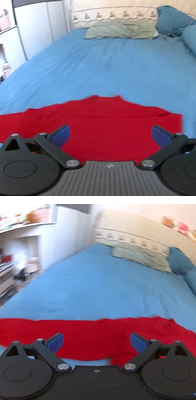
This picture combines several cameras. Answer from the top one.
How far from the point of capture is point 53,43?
1075 millimetres

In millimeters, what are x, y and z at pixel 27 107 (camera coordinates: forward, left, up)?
(416, 256, -33)

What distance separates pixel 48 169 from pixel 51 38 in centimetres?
160.9

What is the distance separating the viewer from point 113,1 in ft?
3.589

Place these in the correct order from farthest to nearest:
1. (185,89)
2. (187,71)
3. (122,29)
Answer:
(122,29), (187,71), (185,89)

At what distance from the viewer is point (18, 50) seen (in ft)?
3.013

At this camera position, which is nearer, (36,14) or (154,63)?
(154,63)

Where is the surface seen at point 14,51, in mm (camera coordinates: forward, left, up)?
(872, 719, 389)

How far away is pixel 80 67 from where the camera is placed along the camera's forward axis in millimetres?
612

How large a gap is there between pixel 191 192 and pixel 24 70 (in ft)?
2.732

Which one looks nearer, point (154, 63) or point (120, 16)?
point (154, 63)

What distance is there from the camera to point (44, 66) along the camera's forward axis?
67.9 cm

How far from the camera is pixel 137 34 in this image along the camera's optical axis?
88.8 centimetres

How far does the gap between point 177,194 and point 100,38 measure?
1099mm

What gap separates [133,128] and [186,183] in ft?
0.890

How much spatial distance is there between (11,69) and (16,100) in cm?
60.5

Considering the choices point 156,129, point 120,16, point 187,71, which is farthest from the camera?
point 120,16

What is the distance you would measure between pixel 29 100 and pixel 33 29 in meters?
0.997

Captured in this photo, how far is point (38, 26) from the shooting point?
1103 mm

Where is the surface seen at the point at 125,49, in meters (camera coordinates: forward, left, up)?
(0.761, -0.168, 0.311)

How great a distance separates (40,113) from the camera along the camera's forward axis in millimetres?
384

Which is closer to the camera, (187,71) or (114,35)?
(187,71)

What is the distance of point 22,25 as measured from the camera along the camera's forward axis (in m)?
0.879
